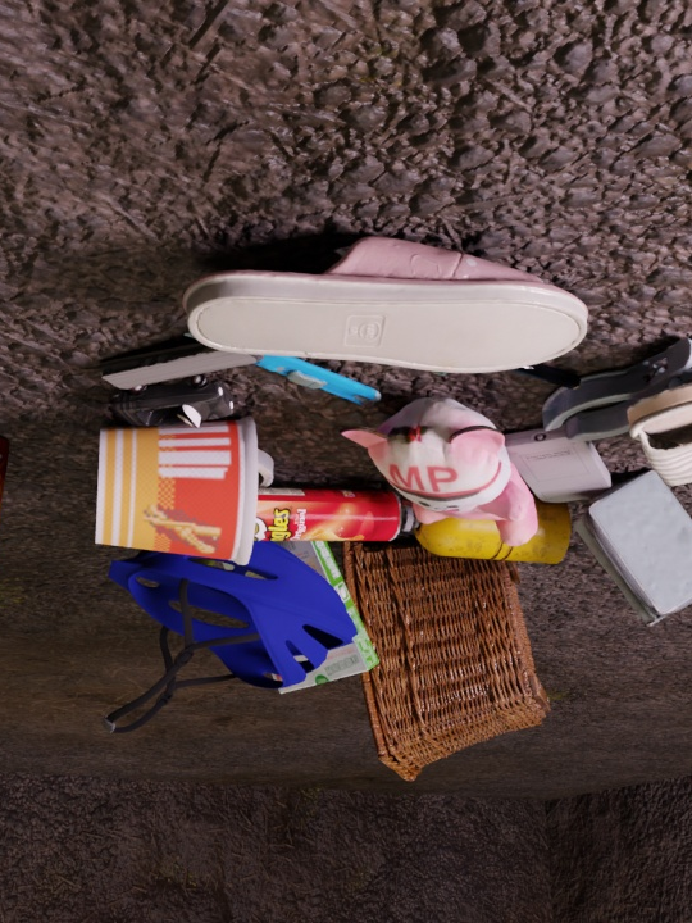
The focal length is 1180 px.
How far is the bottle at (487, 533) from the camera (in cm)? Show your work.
Edge pixels: (414, 533), (571, 533)
Physical size across the view: about 15.6 cm
Size in the image = 571 - 414 = 157 px
Distance = focal length * physical size / size in the image = 1180 * 15.6 / 157 = 117.2 cm
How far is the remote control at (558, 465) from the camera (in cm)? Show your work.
Edge pixels: (515, 467), (607, 467)
Physical size across the view: about 8.6 cm
Size in the image = 607 - 515 = 92 px
Distance = focal length * physical size / size in the image = 1180 * 8.6 / 92 = 110.3 cm
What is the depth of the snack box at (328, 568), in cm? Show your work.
Edge pixels: (317, 541), (312, 687)
Physical size across the view: about 15.2 cm
Size in the image = sqrt((317 - 312)^2 + (687 - 541)^2) = 146 px
Distance = focal length * physical size / size in the image = 1180 * 15.2 / 146 = 122.8 cm
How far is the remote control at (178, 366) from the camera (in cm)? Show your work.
Edge pixels: (111, 385), (254, 355)
Physical size across the view: about 10.9 cm
Size in the image = sqrt((254 - 111)^2 + (385 - 355)^2) = 146 px
Distance = focal length * physical size / size in the image = 1180 * 10.9 / 146 = 88.1 cm
